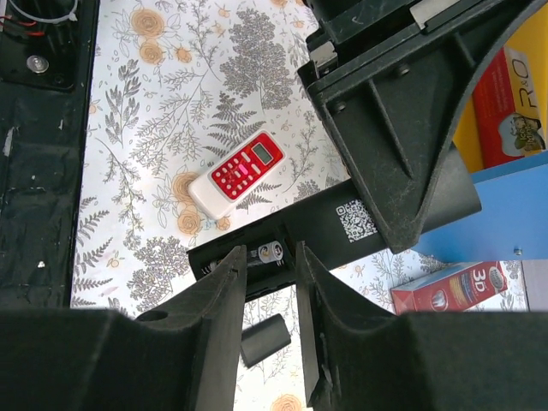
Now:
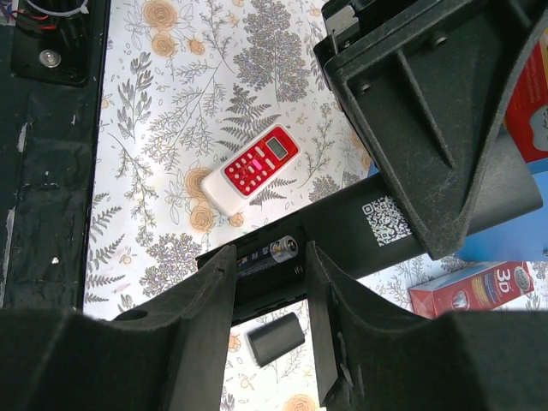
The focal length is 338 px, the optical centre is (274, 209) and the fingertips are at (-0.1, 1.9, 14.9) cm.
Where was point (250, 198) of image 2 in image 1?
[237, 202]
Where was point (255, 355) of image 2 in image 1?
[242, 356]
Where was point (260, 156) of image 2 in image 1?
[246, 161]
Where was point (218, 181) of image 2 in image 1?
[205, 186]
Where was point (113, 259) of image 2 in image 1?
[100, 263]
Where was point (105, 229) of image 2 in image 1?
[93, 232]
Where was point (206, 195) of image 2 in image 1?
[194, 199]
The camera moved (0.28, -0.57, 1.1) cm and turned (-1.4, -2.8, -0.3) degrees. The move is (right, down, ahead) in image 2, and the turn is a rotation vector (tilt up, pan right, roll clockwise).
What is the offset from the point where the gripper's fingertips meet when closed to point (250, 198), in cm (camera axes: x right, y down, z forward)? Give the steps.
In image 1: (237, 202)
Lens distortion: small
Corrected for the turn = (237, 202) rotated by (1.4, 2.8, 0.3) degrees = (254, 194)
Parallax in x = 254 − 250 = 4 px, too small to triangulate
Estimated depth ≈ 39.2 cm
Right of the camera = (x − centre x) × depth ÷ focal length = (250 − 274) × 39.2 ÷ 338 = -2.8 cm
Down from the camera = (y − centre y) × depth ÷ focal length = (198 − 209) × 39.2 ÷ 338 = -1.3 cm
From the fingertips = (right, down, depth) − fingertips = (-2.8, -1.3, 39.2) − (-0.1, 1.9, 14.9) = (-2.7, -3.2, 24.3) cm
Between the fingers? no
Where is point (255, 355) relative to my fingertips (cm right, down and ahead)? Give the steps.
In image 1: (242, 356)
Lens distortion: small
Corrected for the turn = (242, 356) rotated by (1.4, 2.8, 0.3) degrees = (258, 346)
Parallax in y = 346 − 355 = -9 px, too small to triangulate
Estimated depth ≈ 37.5 cm
Right of the camera ≈ -2.1 cm
Down from the camera ≈ 16.4 cm
From the fingertips = (right, down, depth) − fingertips = (-2.1, 16.4, 37.5) − (-0.1, 1.9, 14.9) = (-2.0, 14.5, 22.6) cm
Between the fingers? no
